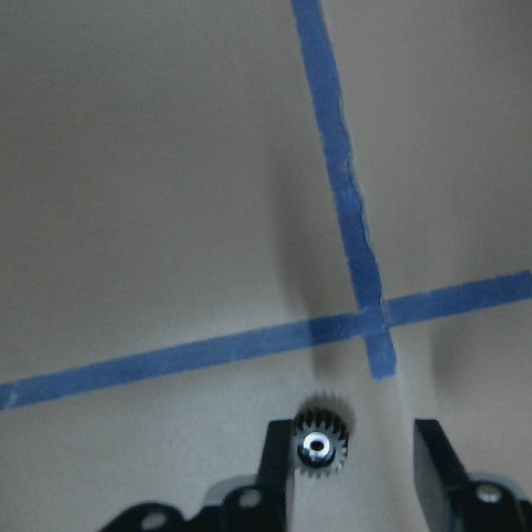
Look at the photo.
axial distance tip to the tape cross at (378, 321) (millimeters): 24
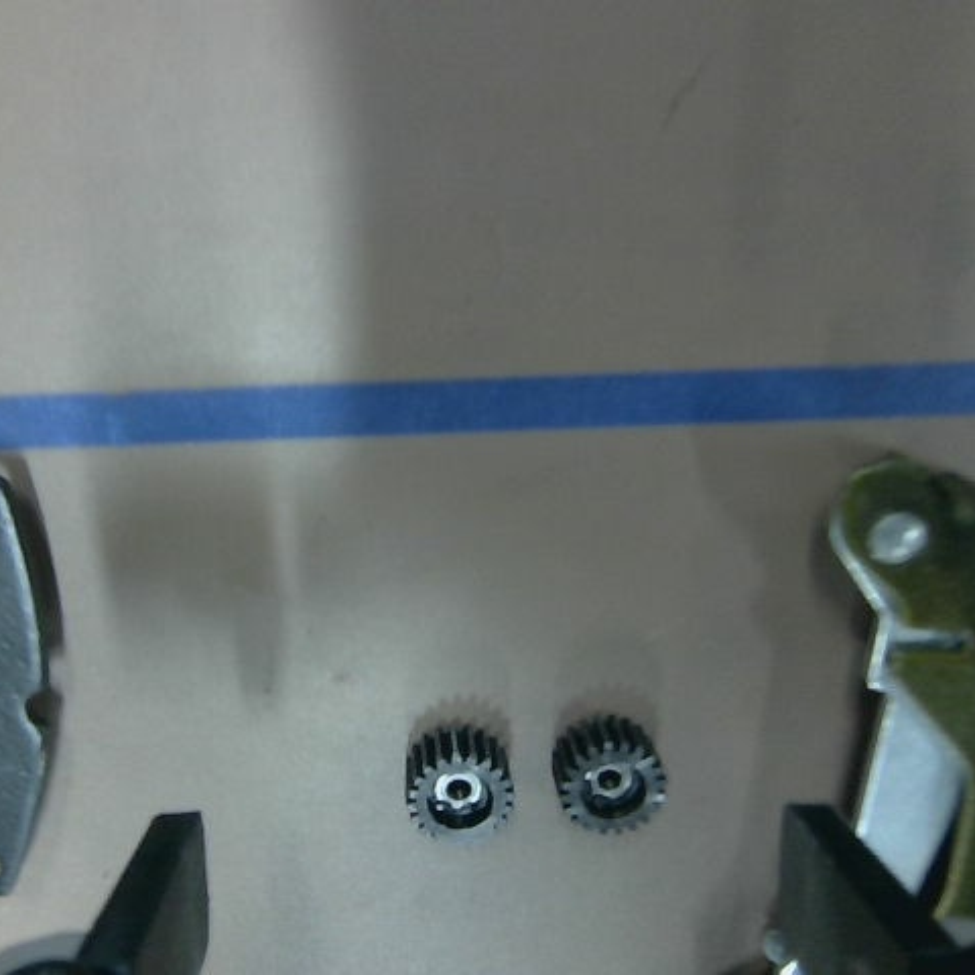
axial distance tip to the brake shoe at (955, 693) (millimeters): 16
